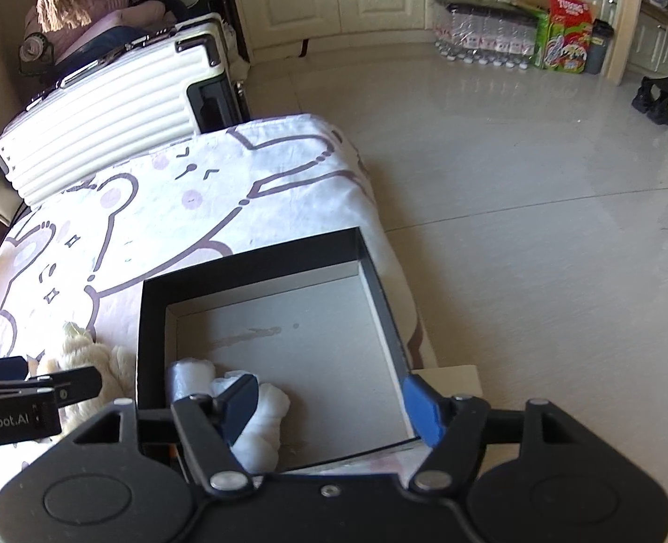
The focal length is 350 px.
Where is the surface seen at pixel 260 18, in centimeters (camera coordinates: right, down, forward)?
(-27.2, -95.3, 103.2)

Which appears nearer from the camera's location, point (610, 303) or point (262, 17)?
point (610, 303)

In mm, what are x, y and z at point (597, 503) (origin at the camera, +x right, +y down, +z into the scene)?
(46, 39, 37)

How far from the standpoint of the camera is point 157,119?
0.490 metres

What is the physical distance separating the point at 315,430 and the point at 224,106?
51.3 cm

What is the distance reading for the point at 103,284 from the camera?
14.66 inches

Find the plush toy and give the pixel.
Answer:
(88, 359)

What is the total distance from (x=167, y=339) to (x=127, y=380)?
0.055 meters

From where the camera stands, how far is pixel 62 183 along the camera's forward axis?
50.7 centimetres

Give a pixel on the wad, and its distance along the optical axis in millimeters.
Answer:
[261,431], 230 millimeters

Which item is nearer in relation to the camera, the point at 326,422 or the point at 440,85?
the point at 326,422

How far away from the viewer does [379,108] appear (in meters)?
0.873

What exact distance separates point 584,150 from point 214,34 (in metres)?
0.930

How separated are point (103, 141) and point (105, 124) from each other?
0.112 feet

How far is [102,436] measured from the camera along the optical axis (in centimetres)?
6.5

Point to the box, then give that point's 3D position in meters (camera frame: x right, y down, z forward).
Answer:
(154, 326), at (-0.157, 0.046, 0.272)

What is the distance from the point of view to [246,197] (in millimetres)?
429

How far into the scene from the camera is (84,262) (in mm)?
401

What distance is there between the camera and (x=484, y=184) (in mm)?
663

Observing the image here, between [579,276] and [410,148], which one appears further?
[410,148]
